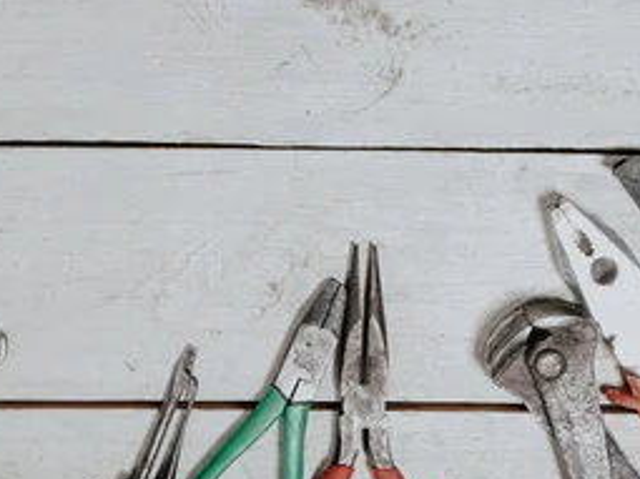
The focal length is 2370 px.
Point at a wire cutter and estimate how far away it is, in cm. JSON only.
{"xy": [247, 435], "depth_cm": 103.5}
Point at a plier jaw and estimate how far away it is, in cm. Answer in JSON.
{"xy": [365, 367], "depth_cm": 103.6}
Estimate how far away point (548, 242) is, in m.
1.061
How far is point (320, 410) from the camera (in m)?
1.056
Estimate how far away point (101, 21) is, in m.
1.055
